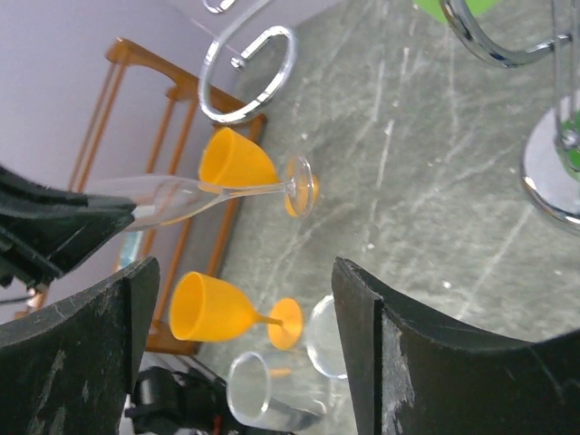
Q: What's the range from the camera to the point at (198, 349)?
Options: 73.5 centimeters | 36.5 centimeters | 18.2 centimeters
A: 73.5 centimeters
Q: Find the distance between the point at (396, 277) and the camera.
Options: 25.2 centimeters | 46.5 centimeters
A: 46.5 centimeters
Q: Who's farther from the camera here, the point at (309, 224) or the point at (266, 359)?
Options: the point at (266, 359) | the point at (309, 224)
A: the point at (309, 224)
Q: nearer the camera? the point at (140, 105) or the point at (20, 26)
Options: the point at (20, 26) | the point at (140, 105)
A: the point at (20, 26)
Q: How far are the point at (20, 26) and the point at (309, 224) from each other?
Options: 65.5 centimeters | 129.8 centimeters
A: 65.5 centimeters
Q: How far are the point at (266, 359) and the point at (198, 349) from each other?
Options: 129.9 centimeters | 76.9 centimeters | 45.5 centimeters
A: 45.5 centimeters
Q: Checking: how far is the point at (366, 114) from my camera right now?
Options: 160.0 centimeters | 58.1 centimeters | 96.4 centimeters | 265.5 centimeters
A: 58.1 centimeters
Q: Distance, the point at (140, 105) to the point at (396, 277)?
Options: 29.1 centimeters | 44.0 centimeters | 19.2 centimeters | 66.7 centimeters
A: 66.7 centimeters
